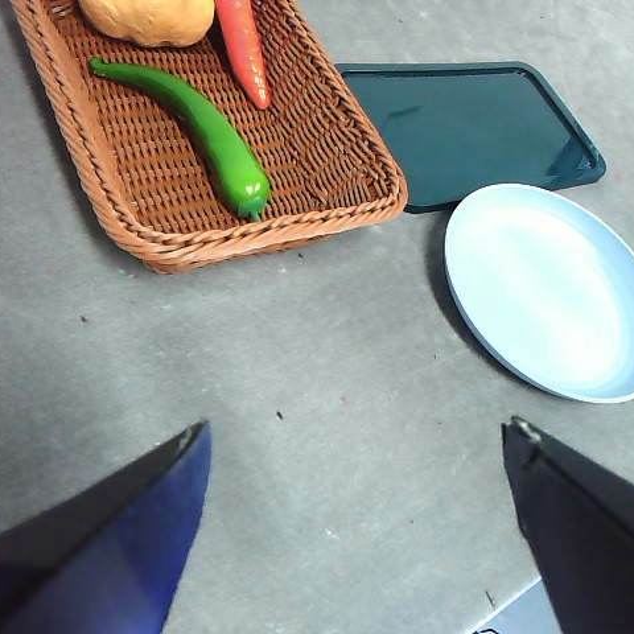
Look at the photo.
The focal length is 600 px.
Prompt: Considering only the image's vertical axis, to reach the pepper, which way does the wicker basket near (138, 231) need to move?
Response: up

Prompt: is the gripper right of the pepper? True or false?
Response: True

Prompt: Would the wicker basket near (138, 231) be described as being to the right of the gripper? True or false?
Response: False

